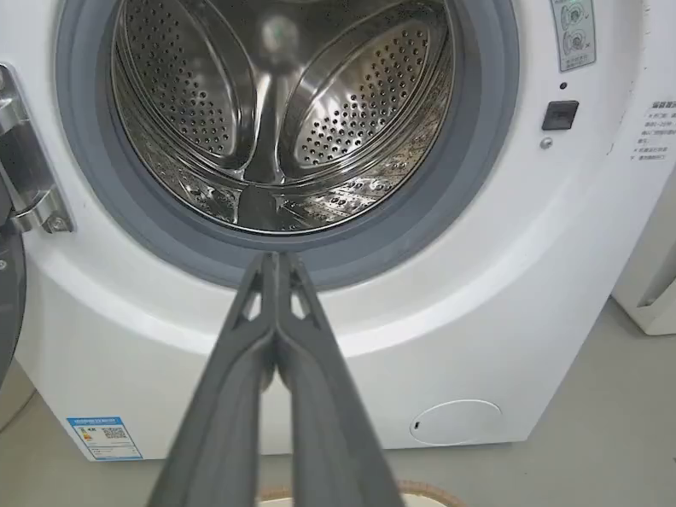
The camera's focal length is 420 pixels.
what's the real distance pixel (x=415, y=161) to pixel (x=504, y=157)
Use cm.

9.3cm or so.

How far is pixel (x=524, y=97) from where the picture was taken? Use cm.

It's 32.6cm away.

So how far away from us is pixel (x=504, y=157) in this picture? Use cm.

Pixel (x=504, y=157) sits about 35.7cm away.

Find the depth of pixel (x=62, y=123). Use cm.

Roughly 28.7cm.

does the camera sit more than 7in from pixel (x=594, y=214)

Yes

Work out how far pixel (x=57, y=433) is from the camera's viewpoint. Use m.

0.606m or so.

